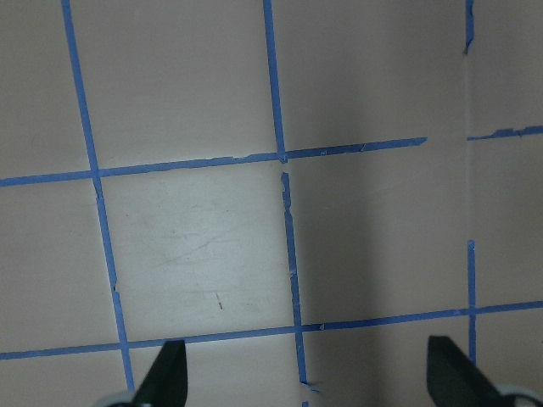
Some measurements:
Give the depth of pixel (465,51) relative to the camera. Give it in m. A rough figure will do. 0.48 m
Distance of pixel (488,119) from the lens? Give it in m. A rough figure will do. 0.50 m
How much is the distance from pixel (488,119) to pixel (377,20)? Give it in m. A rough figure will do. 0.19 m
What depth does the camera see pixel (525,239) at? Give it in m. A rough figure will do. 0.53 m
What distance separates pixel (165,23) from the camera? Give it in m. A rough figure will do. 0.47 m
What's the camera's distance to pixel (377,20)? Give it in m. A rough figure will do. 0.48 m
